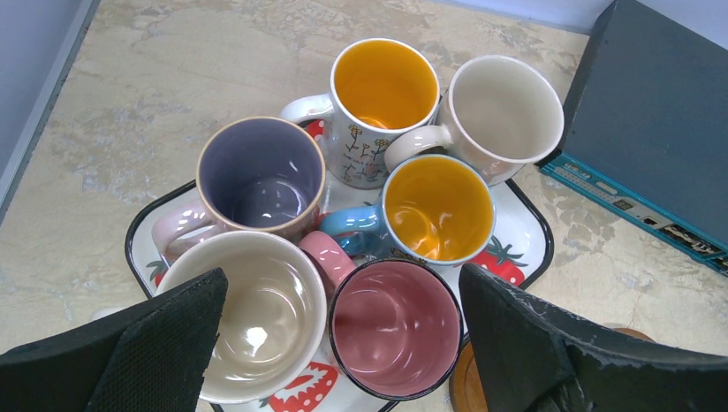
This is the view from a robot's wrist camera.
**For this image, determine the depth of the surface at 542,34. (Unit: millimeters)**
516 mm.

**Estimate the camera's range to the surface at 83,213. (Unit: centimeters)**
34.4 cm.

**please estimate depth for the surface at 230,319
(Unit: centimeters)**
31.7 cm.

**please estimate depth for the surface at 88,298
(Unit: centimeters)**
32.1 cm.

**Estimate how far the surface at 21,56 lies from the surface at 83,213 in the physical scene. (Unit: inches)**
7.0 in.

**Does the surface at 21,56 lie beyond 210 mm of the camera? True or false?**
True.

